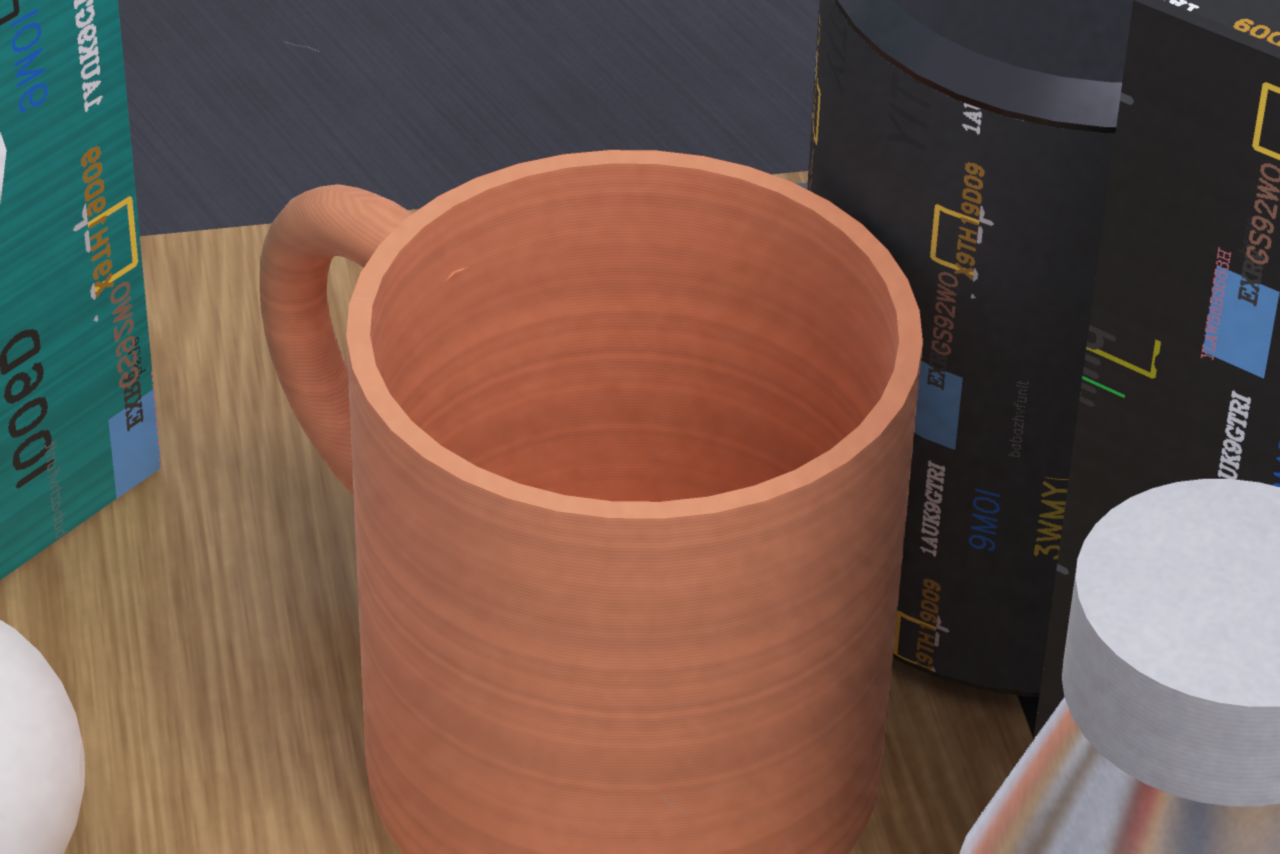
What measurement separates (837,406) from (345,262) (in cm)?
12.9

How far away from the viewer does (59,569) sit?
21.04 inches

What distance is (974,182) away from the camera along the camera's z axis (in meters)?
0.457

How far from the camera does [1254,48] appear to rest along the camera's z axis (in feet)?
1.161

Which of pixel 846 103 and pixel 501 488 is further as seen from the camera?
pixel 846 103

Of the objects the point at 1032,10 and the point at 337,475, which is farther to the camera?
the point at 337,475

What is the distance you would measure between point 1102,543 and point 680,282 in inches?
6.77

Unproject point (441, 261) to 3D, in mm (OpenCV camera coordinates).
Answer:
(-27, -22, 478)

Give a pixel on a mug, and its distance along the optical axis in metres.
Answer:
(612, 391), 0.509 metres

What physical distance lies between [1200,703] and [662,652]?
0.450 ft

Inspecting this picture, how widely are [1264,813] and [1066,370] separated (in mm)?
152

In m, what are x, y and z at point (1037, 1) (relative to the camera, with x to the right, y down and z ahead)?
(0.051, -0.055, 0.459)

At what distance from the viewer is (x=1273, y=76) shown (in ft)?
1.163

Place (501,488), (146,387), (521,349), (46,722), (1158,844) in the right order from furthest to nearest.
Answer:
(146,387), (521,349), (46,722), (501,488), (1158,844)

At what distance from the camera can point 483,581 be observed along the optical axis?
0.443 m

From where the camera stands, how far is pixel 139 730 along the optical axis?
510 millimetres

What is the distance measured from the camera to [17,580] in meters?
0.532

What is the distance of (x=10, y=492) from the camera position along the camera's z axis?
52.4 centimetres
